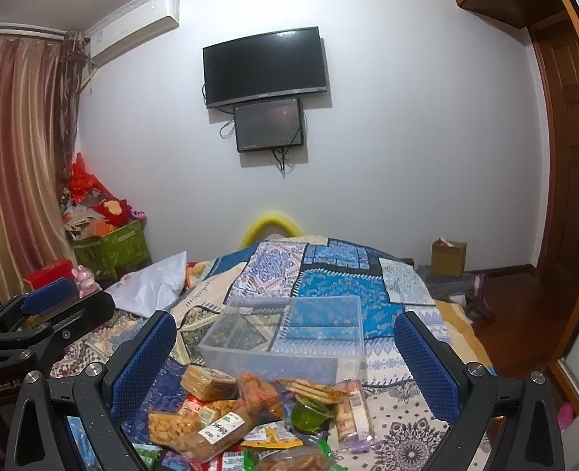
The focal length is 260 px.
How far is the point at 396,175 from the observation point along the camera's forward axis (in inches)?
56.90

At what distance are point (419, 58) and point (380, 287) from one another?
1483mm

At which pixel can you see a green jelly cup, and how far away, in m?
[311,414], 0.271 m

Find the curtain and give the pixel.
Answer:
(8, 154)

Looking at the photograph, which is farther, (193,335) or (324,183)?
(324,183)

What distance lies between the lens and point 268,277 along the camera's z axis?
2.296ft

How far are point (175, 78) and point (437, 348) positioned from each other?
193.4cm

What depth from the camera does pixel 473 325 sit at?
1.157 metres

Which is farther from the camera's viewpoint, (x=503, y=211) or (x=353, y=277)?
(x=503, y=211)

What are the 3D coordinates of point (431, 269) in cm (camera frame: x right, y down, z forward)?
(82.8, 19.3, 133.7)

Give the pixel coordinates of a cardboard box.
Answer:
[449,258]

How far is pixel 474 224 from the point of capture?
1.458 m

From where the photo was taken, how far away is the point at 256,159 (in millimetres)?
1531

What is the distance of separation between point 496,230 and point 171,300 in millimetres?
2070

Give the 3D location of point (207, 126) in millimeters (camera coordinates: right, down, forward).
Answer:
(-518, -701, 1498)

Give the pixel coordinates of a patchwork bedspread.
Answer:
[334, 283]

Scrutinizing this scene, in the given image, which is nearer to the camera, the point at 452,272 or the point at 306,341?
the point at 306,341

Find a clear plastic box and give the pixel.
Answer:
(288, 334)

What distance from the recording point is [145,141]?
1.567 metres

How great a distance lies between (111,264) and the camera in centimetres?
138.1

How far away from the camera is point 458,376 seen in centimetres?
6.2

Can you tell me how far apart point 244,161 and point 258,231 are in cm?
45.4
